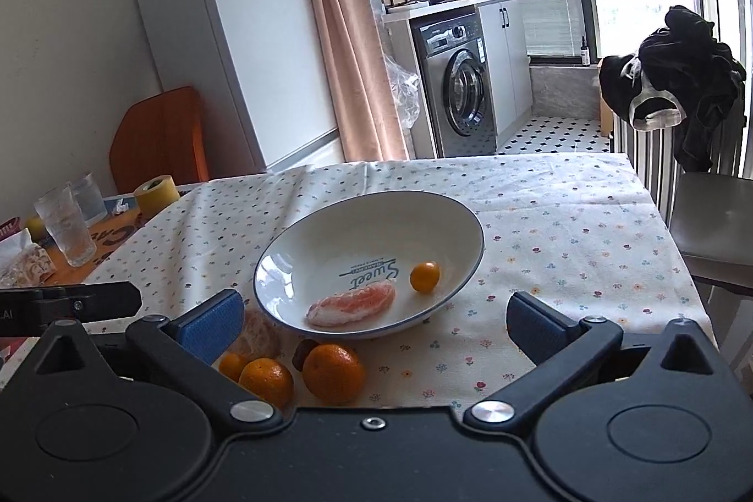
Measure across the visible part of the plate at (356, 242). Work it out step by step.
Physical span ≈ 19.9 cm
Edges: (255, 294), (483, 237)
Apparent span = √((483 - 255)² + (294 - 237)²) = 235 px
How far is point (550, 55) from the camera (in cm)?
257.8
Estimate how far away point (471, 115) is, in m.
2.034
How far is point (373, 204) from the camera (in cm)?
44.1
